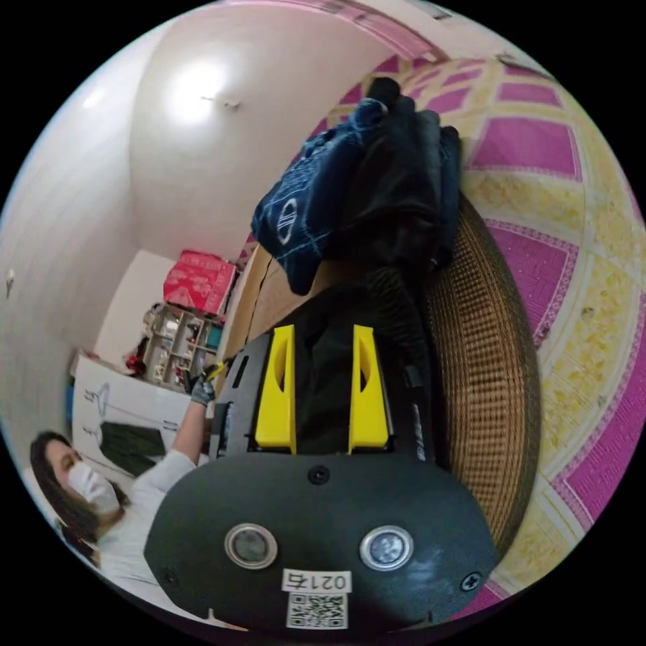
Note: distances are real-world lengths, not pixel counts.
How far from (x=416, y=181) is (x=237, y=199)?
96.63 inches

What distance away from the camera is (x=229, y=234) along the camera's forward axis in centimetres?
237.2

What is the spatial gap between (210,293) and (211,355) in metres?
1.023

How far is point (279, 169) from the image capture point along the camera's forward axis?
4.853ft

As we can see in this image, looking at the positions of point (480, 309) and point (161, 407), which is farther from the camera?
point (161, 407)

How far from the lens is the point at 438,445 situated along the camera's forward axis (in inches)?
5.72

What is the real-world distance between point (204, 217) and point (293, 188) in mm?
2666

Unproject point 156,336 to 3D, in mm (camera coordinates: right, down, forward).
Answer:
(-2785, 151, 2400)

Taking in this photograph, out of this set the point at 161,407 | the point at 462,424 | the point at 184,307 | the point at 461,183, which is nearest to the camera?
the point at 462,424

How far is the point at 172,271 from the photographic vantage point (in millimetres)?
2483

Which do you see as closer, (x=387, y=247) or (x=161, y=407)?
(x=387, y=247)

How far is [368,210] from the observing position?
184 millimetres

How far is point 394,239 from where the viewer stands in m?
0.170

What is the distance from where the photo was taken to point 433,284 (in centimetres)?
20.7

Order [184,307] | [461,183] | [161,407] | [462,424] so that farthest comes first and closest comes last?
[184,307] > [161,407] > [461,183] > [462,424]

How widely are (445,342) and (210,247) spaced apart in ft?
11.248

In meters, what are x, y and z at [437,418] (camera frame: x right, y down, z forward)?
(0.114, 0.091, 0.160)

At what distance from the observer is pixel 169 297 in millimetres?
2435

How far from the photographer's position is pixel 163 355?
247.1 centimetres

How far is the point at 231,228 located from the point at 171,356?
221.8 centimetres

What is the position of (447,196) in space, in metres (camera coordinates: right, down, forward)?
(0.154, -0.165, 0.174)

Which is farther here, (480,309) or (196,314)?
(196,314)

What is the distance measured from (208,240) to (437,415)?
3.349 meters
